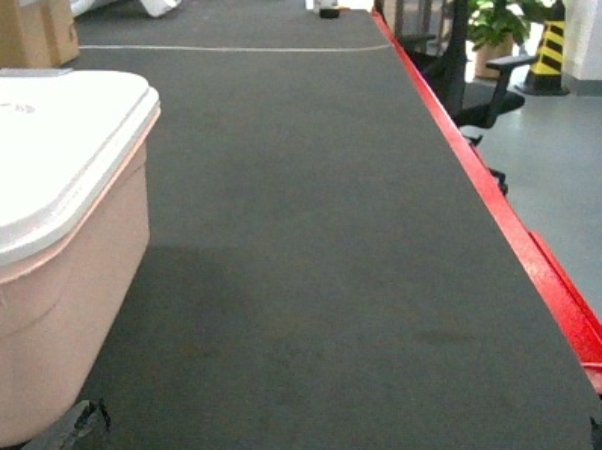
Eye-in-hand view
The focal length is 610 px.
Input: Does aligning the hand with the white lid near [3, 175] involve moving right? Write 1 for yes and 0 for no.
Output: 0
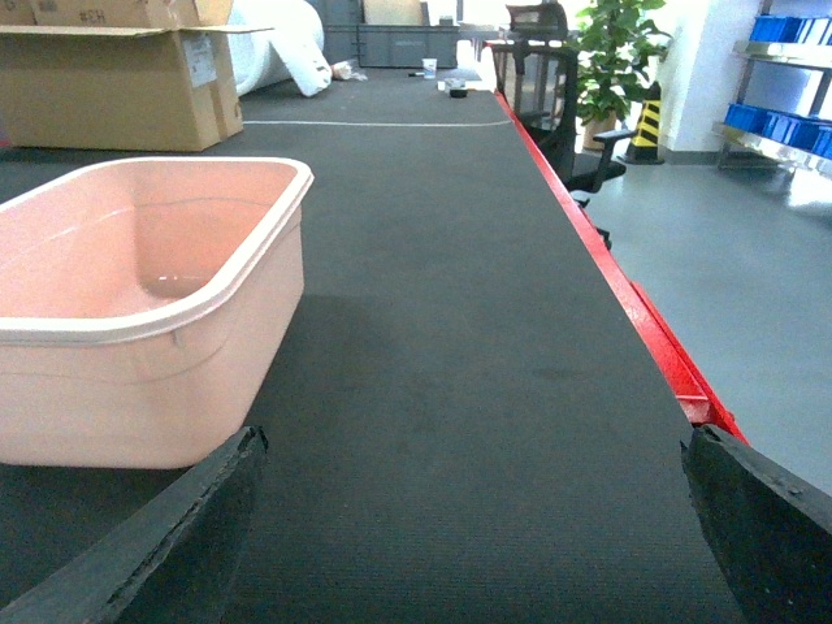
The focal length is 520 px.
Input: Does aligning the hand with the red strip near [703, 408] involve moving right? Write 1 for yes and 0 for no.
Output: 1
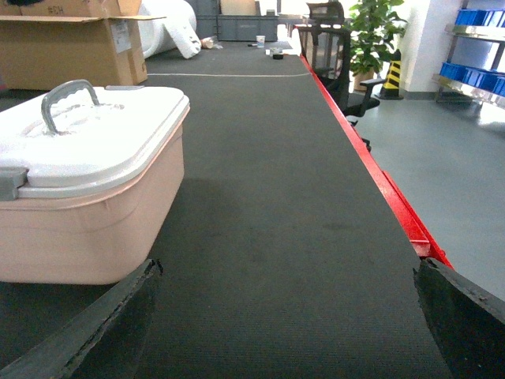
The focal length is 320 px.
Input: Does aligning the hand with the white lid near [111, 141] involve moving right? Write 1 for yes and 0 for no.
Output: 0
